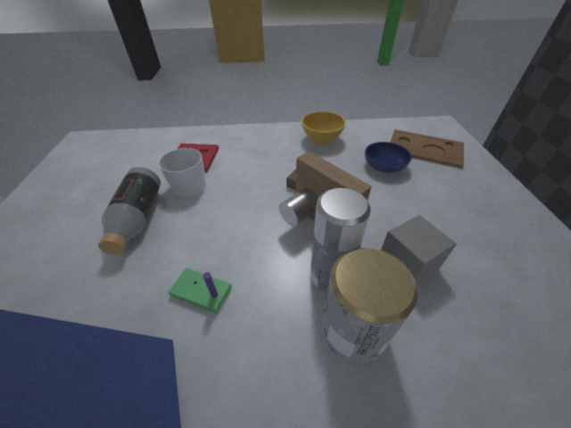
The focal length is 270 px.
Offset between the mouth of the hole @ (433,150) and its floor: 4 mm
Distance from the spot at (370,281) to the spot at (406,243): 121 mm
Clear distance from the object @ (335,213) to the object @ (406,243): 50 mm
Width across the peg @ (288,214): 39 mm
